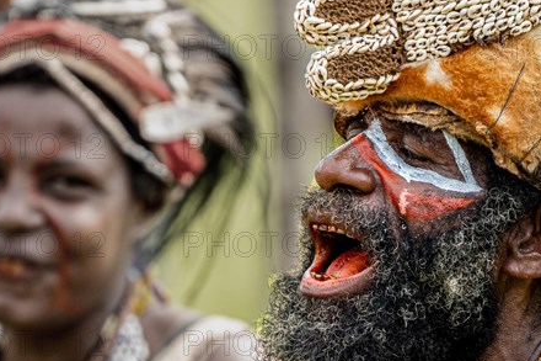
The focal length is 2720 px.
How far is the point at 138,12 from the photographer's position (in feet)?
36.8

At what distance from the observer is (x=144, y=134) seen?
35.2 feet

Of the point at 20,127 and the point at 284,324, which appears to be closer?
the point at 284,324

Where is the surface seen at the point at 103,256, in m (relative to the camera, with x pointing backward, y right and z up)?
(-10.26, -0.63, -0.29)

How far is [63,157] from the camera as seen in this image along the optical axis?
10120 mm

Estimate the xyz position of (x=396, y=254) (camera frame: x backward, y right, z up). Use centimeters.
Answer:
(-622, 29, -17)

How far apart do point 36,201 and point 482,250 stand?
402 cm

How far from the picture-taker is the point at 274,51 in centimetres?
1753

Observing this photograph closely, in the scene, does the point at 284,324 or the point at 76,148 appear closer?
the point at 284,324

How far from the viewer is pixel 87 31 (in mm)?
10853

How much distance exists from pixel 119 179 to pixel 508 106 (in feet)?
15.0

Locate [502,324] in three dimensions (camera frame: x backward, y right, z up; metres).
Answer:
(-6.38, 0.54, -0.34)

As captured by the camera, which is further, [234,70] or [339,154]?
[234,70]

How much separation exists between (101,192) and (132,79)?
564 millimetres

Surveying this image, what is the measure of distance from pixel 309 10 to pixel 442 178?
53cm

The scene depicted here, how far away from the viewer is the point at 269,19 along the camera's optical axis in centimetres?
1813

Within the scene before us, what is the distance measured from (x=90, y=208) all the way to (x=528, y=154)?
4.25 meters

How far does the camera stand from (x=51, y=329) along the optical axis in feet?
33.7

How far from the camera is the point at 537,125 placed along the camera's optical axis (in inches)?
242

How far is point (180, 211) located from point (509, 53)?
18.0 ft

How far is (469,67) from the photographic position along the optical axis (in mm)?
6198
